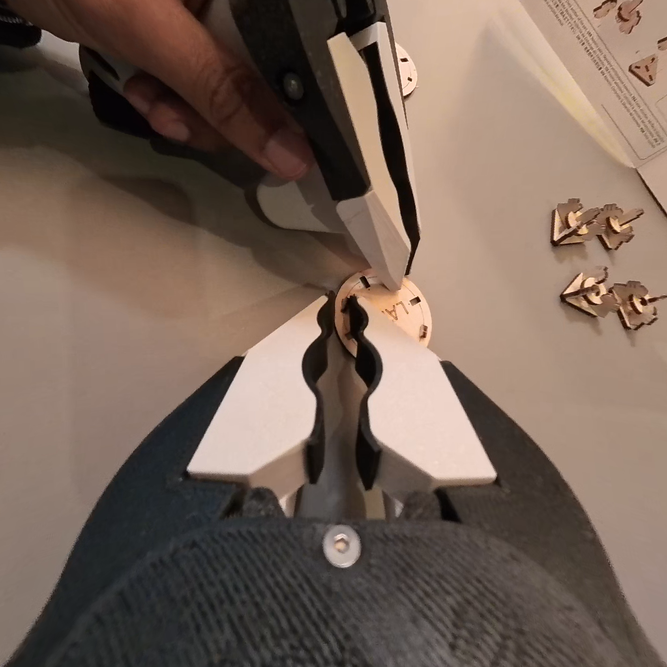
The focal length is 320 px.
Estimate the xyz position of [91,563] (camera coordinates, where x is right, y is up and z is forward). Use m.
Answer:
(-0.039, -0.037, 0.053)

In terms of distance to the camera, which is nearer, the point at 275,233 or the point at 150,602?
the point at 150,602

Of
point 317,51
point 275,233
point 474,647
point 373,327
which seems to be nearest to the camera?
point 474,647

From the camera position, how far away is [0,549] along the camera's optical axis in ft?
0.354

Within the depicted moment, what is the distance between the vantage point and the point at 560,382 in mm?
180

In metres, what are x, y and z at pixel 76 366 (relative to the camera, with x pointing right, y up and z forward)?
(-0.097, -0.012, 0.124)

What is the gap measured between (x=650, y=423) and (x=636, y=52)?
26.2 cm

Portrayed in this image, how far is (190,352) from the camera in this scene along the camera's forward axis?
135 millimetres

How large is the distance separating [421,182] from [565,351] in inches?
5.30

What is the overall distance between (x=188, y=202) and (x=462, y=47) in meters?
0.239

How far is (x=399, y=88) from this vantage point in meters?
0.136

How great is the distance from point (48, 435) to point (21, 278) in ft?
0.201

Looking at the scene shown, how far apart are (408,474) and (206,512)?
4.0 cm

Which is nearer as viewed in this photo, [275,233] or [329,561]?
[329,561]

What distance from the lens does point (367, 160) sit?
101 millimetres

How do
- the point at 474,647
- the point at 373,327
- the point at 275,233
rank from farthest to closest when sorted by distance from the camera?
1. the point at 275,233
2. the point at 373,327
3. the point at 474,647

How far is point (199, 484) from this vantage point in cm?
6.4

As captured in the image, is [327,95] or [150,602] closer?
[150,602]

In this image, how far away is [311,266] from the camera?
0.520 ft

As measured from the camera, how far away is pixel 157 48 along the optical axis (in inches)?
3.52

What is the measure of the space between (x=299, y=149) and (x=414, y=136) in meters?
0.127

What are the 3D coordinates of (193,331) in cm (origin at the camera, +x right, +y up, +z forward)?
(-5.9, 0.1, 13.8)

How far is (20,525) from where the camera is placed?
11.0 cm
